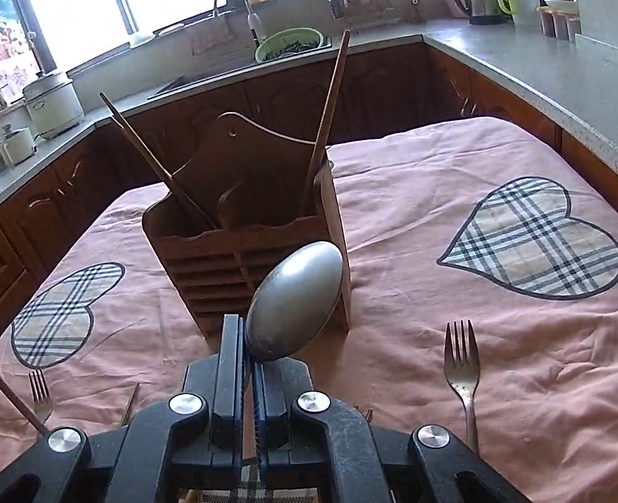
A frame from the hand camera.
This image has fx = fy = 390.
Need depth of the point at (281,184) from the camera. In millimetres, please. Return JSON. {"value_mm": 320}
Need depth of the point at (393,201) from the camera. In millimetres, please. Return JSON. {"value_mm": 478}
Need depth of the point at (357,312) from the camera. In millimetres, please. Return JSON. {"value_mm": 350}
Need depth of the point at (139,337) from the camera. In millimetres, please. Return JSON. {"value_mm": 375}
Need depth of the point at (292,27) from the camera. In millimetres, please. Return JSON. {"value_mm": 1708}
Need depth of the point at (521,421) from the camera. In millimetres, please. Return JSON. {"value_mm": 220}
